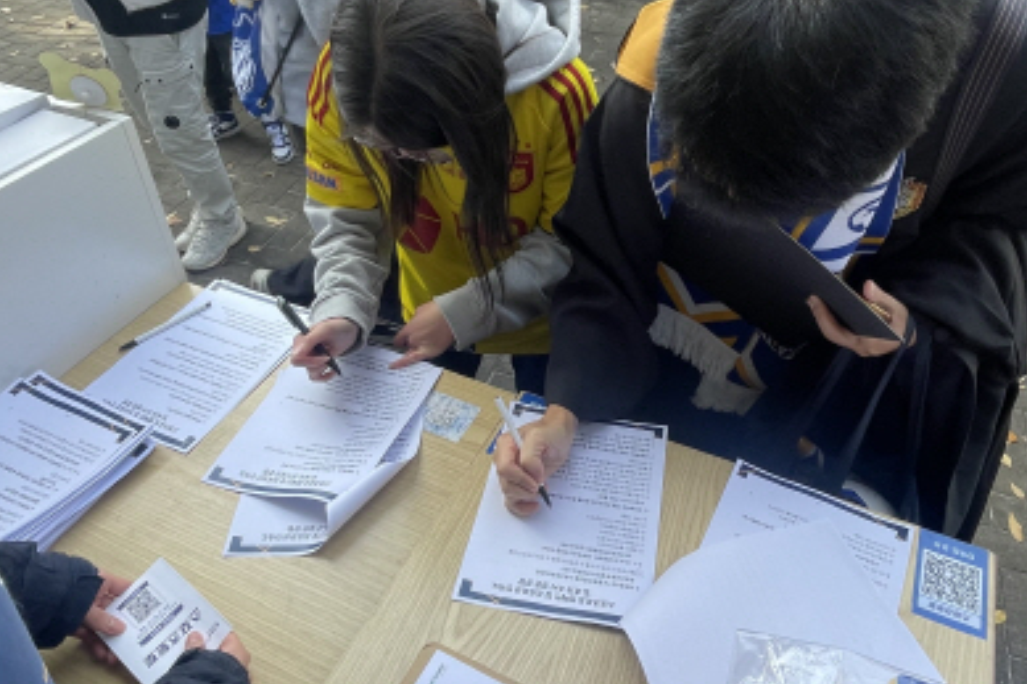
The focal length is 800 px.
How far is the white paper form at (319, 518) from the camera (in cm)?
125.6
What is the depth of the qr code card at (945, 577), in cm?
115.2
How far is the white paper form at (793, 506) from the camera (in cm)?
123.1
